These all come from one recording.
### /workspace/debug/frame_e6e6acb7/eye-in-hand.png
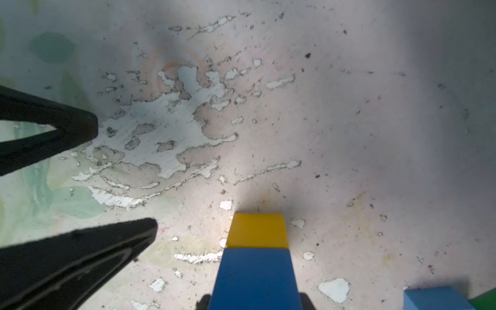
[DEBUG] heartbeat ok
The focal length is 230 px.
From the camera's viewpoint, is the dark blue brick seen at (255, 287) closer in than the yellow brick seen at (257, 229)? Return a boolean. true
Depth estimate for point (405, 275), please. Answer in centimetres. 15.1
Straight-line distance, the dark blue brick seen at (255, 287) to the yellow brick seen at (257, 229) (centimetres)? 4.3
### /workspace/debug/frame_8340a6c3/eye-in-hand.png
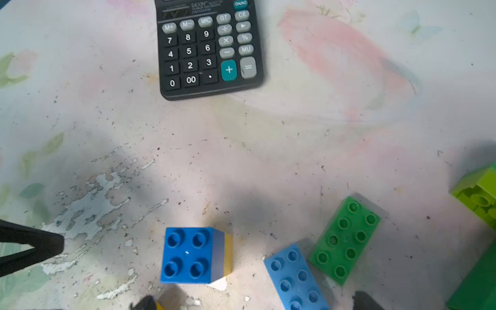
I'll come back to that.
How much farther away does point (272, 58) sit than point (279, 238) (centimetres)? 7.8
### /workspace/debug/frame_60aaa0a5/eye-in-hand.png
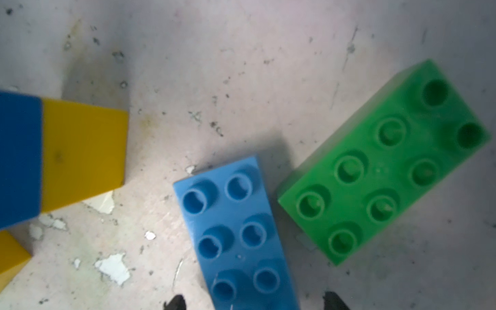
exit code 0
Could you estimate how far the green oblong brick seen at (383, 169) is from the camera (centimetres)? 7.7
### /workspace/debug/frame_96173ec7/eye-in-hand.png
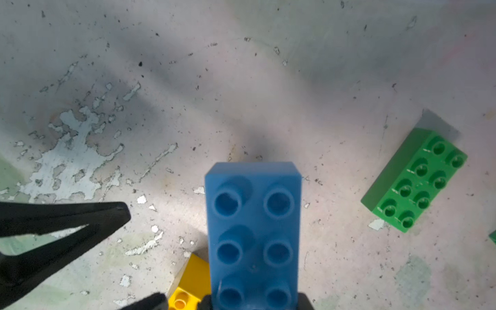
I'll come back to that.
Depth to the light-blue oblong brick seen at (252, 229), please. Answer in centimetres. 7.9
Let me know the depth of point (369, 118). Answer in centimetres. 17.3
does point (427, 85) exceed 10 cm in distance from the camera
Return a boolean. true
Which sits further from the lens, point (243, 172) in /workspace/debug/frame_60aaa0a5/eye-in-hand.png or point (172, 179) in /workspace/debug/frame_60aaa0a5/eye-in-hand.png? point (172, 179) in /workspace/debug/frame_60aaa0a5/eye-in-hand.png
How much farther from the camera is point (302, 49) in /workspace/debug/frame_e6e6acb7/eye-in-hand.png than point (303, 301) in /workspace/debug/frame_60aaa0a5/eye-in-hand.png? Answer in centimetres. 3.0
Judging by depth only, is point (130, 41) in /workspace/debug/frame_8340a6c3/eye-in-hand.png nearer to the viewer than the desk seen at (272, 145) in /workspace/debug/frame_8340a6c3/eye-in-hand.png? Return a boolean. false
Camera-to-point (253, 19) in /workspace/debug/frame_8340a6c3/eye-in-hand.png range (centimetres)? 28.7
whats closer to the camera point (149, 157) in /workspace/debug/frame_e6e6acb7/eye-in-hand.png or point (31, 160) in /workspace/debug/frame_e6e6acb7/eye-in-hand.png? point (31, 160) in /workspace/debug/frame_e6e6acb7/eye-in-hand.png
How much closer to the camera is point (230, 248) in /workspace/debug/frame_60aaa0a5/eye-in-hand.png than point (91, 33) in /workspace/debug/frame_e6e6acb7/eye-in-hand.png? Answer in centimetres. 5.3
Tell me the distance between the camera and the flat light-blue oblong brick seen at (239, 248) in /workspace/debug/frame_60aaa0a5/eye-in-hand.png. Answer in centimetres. 8.3
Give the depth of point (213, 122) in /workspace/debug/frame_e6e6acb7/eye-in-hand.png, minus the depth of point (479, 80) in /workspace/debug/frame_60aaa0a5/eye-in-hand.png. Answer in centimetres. 4.9
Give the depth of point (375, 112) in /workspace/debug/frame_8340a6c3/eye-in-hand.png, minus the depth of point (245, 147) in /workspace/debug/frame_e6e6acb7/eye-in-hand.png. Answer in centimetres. 11.4
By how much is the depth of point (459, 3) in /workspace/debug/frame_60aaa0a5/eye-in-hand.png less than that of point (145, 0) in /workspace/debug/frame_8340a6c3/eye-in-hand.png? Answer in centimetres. 26.4
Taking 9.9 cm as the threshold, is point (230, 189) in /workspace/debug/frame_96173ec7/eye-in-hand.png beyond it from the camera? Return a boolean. false
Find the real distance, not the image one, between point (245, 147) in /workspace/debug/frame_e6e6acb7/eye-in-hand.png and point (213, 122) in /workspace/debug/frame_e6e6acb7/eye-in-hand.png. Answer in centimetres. 2.3
